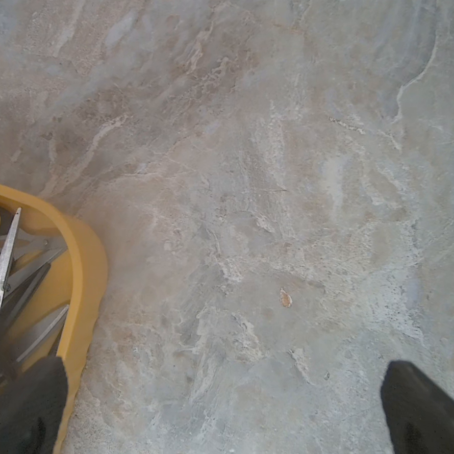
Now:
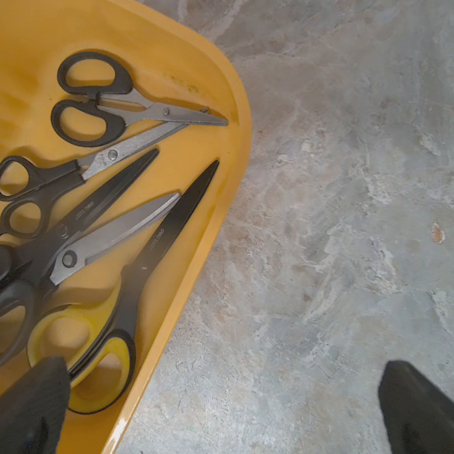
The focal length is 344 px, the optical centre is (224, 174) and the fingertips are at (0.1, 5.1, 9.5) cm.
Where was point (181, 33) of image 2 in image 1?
[28, 201]
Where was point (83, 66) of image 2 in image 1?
out of view
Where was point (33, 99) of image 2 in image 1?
out of view
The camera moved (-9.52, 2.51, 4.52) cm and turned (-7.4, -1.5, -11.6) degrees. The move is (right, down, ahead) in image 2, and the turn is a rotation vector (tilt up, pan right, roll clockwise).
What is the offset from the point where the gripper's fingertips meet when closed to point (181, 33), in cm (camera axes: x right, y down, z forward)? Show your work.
Same point in image 1: (28, 201)
Lens distortion: small
Corrected for the turn = (28, 201) rotated by (7.4, 1.5, 11.6) degrees = (42, 118)
Parallax in x = 42 - 181 = -139 px
Pixels from centre = 42 - 224 = -182 px
Depth = (focal length * move right - pixels from centre * move ahead) / parallax = (344 * (-9.52) - (-182) * 4.52) / (-139) = (-3274.88 - (-822.64)) / (-139) = -2452.24 / (-139) = 17.6 cm
Right of the camera ≈ -2.2 cm
Down from the camera ≈ -6.7 cm
From the fingertips = (right, down, depth) - fingertips = (-2.2, -6.7, 17.6) - (0.1, 5.1, 9.5) = (-2.3, -11.8, 8.1) cm
If I closed now, would that point be between the fingertips? no
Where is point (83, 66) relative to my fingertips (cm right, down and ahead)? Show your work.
Same point in image 1: out of view, so can't triangulate
Depth ≈ 23.4 cm
Right of the camera ≈ -9.6 cm
Down from the camera ≈ -6.9 cm
From the fingertips = (right, down, depth) - fingertips = (-9.6, -6.9, 23.4) - (0.1, 5.1, 9.5) = (-9.7, -12.0, 13.9) cm
If I closed now, would that point be between the fingertips? no
